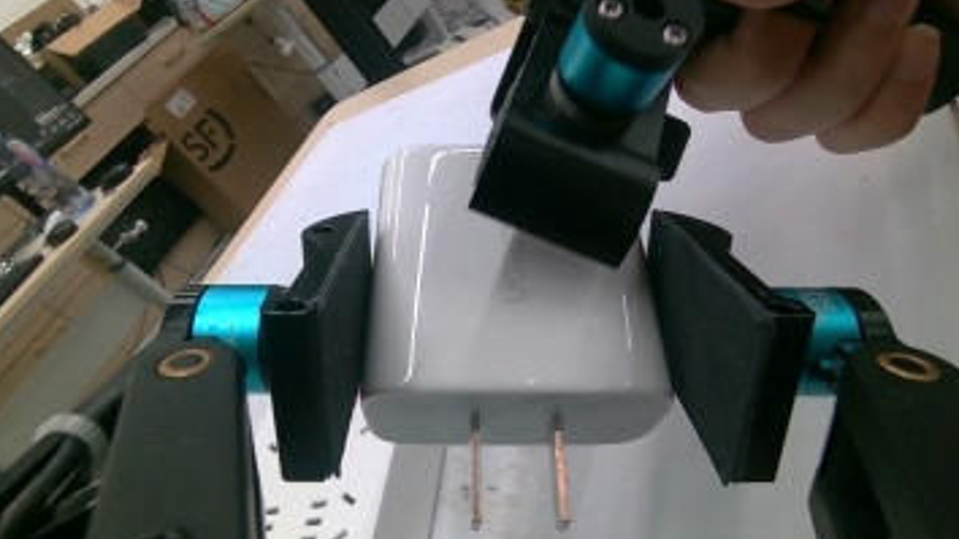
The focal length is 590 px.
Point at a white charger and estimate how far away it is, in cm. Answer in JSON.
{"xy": [516, 339], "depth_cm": 8.5}
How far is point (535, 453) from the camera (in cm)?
21.5
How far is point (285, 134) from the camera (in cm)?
301.7
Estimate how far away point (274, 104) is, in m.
2.987
